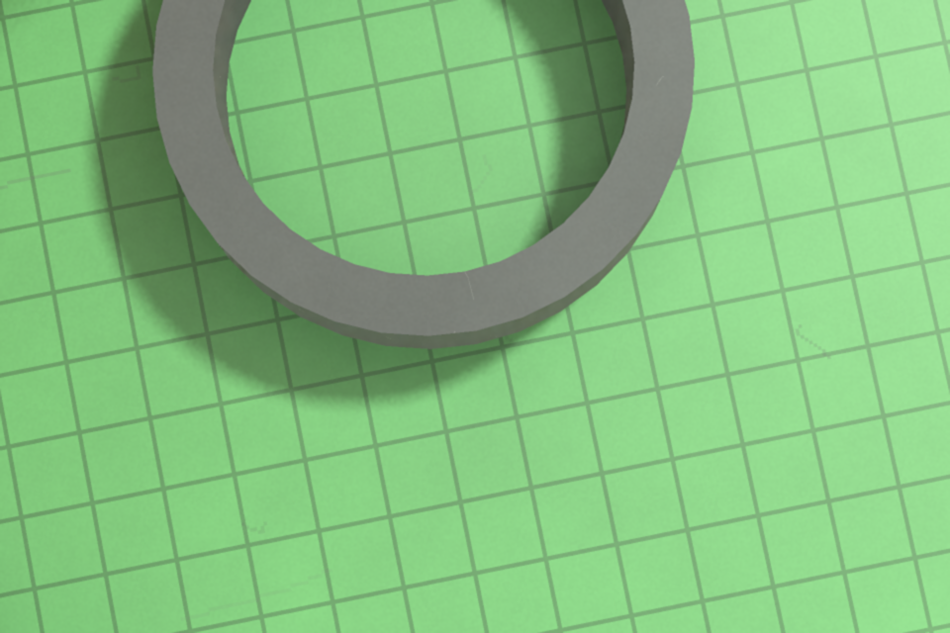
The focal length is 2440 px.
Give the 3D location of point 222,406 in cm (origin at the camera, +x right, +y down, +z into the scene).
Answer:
(-4.7, 1.7, 45.7)

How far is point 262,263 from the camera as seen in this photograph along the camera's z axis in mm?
436

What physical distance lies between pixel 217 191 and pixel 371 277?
32mm

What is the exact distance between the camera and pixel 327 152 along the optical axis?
463mm

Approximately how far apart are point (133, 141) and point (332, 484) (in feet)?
0.247

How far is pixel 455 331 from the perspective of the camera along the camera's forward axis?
43.5 centimetres

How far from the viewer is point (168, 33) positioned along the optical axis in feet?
1.446

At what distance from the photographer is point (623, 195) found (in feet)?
1.436

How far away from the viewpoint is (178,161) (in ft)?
1.438

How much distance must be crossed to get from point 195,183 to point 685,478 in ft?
0.348

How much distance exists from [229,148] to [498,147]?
5.4 cm

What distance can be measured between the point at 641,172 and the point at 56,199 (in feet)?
0.366

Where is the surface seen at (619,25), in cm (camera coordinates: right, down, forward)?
(2.7, -5.4, 45.6)

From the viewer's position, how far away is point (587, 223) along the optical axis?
1.434 feet

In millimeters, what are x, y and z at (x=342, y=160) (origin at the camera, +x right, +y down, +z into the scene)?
(-25, -30, 463)

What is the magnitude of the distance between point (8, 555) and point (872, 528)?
0.161 m

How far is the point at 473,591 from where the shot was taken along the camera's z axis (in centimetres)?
45.4

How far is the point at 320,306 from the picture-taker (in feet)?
1.428
